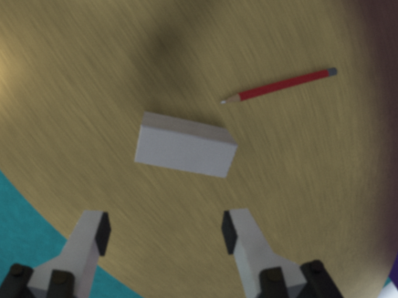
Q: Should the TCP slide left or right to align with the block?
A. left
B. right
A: B
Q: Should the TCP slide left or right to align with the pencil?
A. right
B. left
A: A
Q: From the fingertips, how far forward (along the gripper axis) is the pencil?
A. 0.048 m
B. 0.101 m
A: B
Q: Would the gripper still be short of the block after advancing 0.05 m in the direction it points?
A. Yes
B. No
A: A
